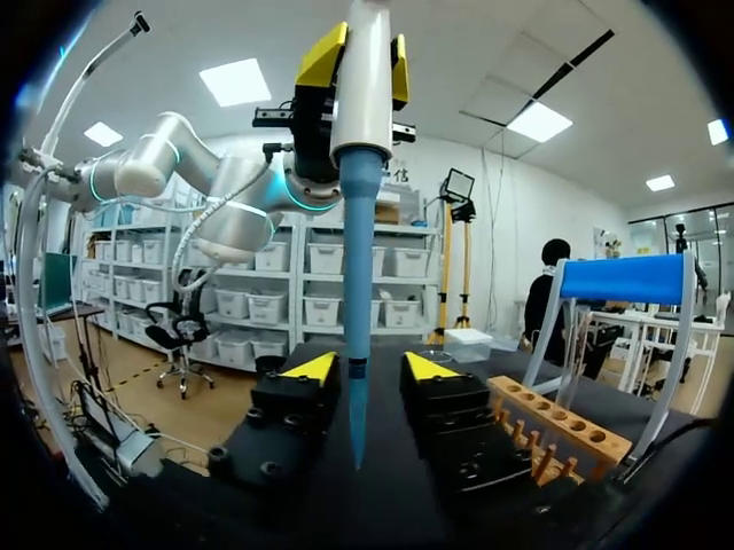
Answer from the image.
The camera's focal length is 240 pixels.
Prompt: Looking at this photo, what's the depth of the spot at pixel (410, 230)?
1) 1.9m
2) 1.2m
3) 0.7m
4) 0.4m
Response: 1)

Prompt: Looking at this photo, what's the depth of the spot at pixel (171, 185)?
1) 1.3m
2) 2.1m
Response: 2)

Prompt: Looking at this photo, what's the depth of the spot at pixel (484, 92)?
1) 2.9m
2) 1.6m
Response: 2)

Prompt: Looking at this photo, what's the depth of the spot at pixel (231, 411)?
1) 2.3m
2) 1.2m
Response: 2)

